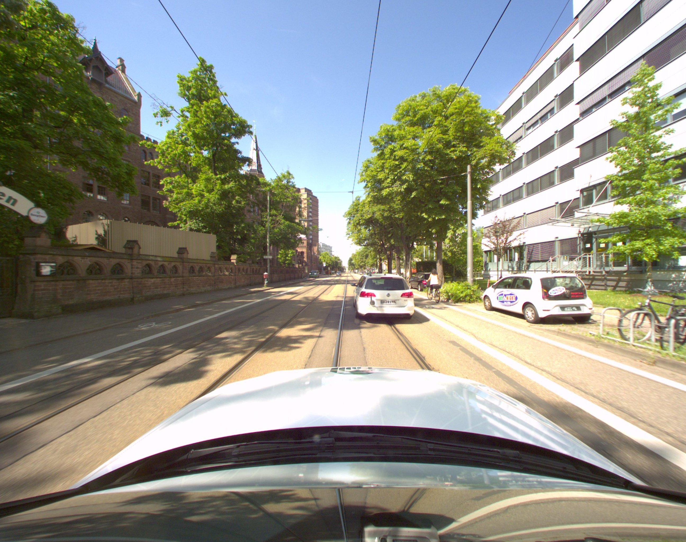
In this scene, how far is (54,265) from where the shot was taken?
8.45 meters

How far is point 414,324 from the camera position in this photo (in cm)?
710

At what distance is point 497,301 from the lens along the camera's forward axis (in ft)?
31.0

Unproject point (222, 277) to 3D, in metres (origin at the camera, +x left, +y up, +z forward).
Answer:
(9.72, -0.62, 19.87)

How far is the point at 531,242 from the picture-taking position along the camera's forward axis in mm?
25505

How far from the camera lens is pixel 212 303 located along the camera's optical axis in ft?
42.3

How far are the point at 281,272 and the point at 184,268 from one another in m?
21.6

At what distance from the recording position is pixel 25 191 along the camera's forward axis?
9.55m

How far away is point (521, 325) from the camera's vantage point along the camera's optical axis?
7.49 meters

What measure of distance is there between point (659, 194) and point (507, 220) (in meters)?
15.7

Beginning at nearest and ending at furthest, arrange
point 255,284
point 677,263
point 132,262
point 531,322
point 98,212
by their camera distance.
point 531,322, point 132,262, point 677,263, point 255,284, point 98,212

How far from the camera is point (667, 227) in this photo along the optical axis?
13.6 metres

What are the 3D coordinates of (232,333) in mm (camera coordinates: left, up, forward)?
(2831, -1544, 6296)

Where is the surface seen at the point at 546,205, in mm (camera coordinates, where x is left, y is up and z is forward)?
(-18225, 5839, 23600)

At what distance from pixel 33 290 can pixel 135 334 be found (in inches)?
190

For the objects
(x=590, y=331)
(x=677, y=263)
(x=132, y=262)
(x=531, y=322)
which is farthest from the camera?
(x=677, y=263)

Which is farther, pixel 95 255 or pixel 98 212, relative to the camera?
pixel 98 212

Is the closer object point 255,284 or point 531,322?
point 531,322

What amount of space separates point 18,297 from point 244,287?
48.0 ft

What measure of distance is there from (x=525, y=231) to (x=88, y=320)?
3249cm

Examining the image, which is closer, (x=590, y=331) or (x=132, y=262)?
(x=590, y=331)

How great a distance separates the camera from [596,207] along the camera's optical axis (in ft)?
55.6

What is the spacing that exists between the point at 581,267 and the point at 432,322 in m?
14.5
